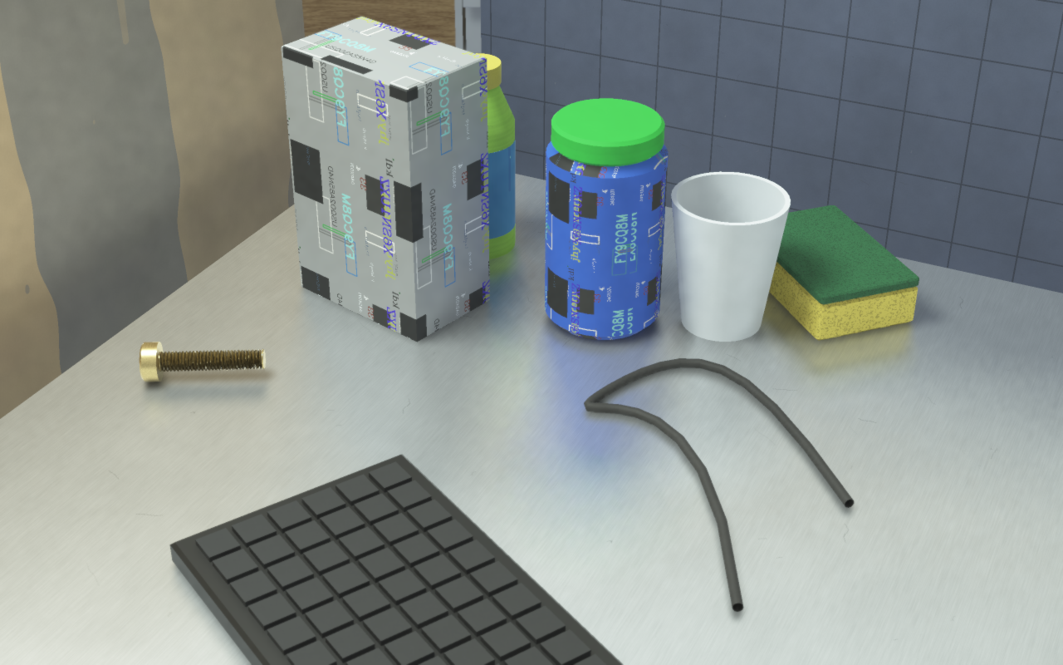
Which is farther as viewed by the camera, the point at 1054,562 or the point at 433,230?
the point at 433,230

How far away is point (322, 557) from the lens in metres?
0.734

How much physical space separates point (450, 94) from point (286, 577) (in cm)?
29.7

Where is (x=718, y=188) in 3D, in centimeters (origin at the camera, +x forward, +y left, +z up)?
(93.9, -11.3, 8.7)

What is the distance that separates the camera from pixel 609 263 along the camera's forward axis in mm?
898

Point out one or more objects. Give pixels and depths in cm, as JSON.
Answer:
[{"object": "bolt", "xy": [194, 361], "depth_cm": 88.6}]

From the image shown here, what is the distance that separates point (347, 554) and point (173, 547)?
0.084 metres

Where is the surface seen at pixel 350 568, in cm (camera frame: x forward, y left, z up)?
(72.8, 8.5, -11.0)

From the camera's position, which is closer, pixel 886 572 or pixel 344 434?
pixel 886 572

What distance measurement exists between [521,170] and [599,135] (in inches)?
19.34

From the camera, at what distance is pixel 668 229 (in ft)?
3.458

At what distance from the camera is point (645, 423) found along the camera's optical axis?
85.9cm

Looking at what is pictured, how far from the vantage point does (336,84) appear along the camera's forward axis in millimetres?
881

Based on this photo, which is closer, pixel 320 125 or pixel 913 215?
pixel 320 125

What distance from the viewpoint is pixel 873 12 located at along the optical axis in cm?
115.0

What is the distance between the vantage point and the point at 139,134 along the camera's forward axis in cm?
101.7

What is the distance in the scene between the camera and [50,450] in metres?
0.835

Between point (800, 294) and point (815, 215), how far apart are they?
0.278 ft
